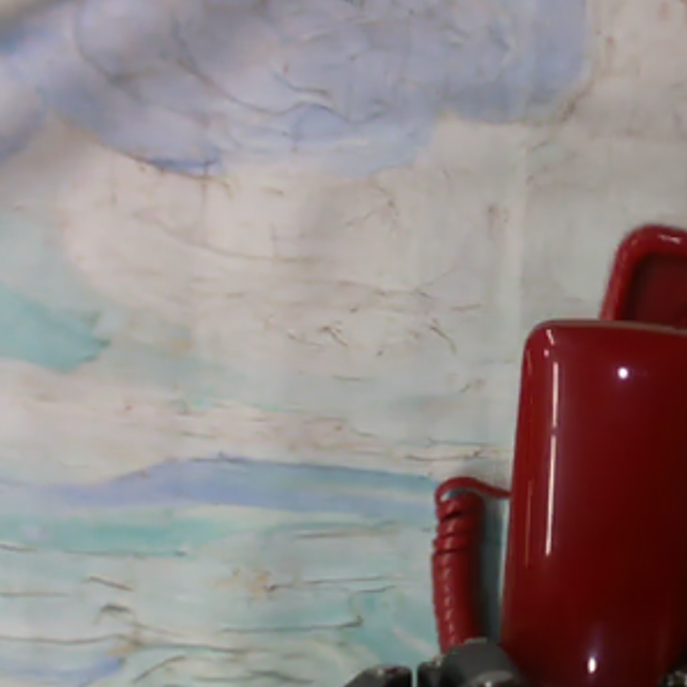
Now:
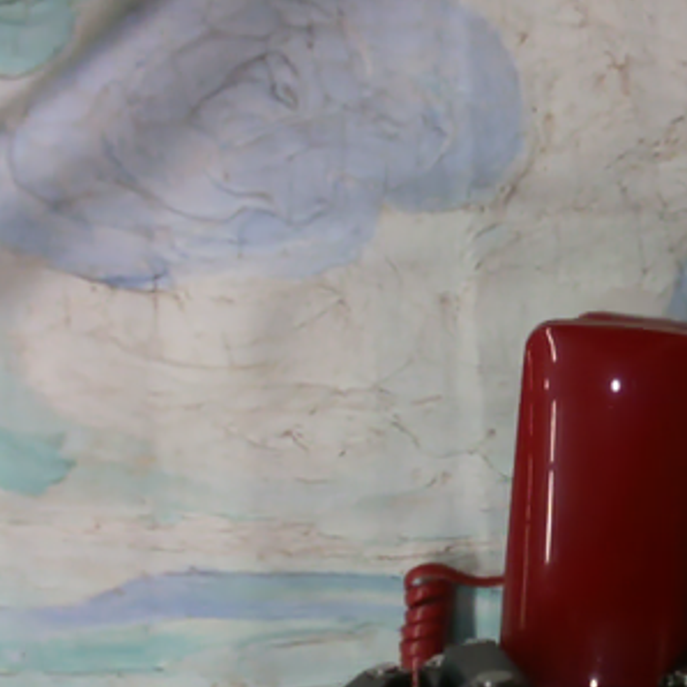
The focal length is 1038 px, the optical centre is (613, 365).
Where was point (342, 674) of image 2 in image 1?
[363, 572]
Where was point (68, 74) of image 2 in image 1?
out of view
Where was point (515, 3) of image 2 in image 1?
out of view
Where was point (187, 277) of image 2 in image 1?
[239, 166]
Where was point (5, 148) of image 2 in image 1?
[73, 16]
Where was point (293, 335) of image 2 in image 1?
[342, 232]
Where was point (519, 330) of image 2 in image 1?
[565, 246]
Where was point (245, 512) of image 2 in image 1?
[278, 405]
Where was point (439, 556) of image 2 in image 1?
[467, 460]
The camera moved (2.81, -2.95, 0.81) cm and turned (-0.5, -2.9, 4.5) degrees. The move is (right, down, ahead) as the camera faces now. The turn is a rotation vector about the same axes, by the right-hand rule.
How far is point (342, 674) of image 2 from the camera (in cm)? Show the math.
Same point in image 1: (363, 572)
Lens distortion: small
With the camera's turn undone = (363, 572) rotated by (0.5, 2.9, -4.5) degrees = (435, 577)
Disparity in y = 577 − 674 = -97 px
Pixels from centre = 577 − 365 = 212 px
Depth = (focal length × move down − pixels from centre × move ahead) / disparity = (1038 × (-2.95) − 212 × 0.81) / (-97) = (-3062.1 − 171.72) / (-97) = -3233.82 / (-97) = 33.3 cm
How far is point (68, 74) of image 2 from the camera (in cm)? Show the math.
Same point in image 1: out of view, so can't triangulate
Depth by eye ≈ 30.8 cm
